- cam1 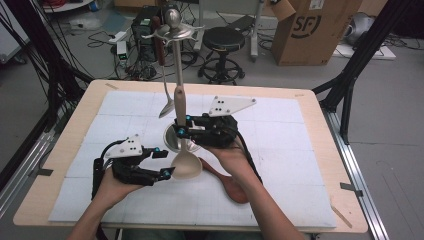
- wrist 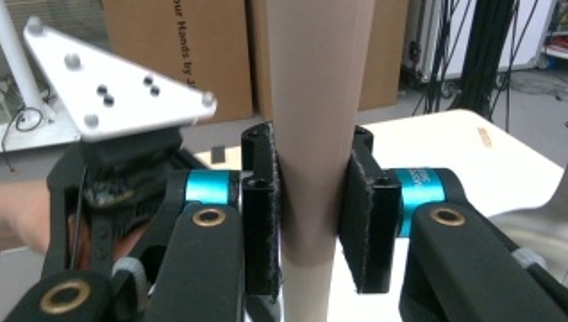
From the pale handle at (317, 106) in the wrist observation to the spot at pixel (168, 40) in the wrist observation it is 1.819 meters.
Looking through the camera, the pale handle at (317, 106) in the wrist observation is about 0.076 meters away.
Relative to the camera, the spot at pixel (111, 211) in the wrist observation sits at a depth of 0.197 meters.
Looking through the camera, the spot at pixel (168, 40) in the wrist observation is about 1.727 meters away.
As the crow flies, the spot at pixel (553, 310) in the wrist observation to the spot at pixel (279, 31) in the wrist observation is 0.058 meters.
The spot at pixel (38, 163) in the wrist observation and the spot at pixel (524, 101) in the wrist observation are 2.484 meters apart.
